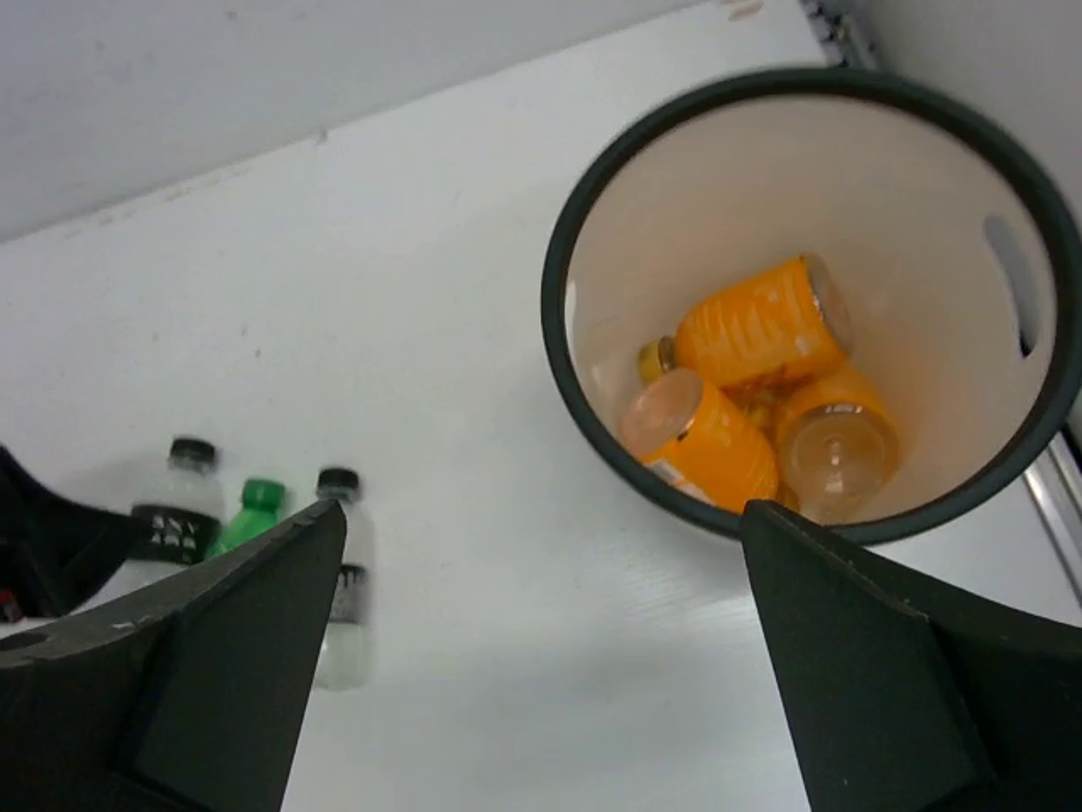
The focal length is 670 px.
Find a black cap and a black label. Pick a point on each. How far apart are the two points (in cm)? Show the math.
Black cap: at (193, 449), depth ≈ 52.3 cm
Black label: at (181, 537), depth ≈ 48.6 cm
Gap in the image plane ≈ 6.4 cm
Depth gap = 52.3 − 48.6 = 3.7 cm
Total distance = √(gap in the image plane² + depth gap²) = √(6.4² + 3.7²) = 7.4 cm
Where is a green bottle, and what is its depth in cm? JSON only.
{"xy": [264, 494], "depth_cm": 49.5}
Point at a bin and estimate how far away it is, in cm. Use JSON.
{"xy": [944, 235], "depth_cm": 28.5}
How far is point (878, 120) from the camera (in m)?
0.272
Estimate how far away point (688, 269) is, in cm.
35.6
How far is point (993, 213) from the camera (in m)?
0.261
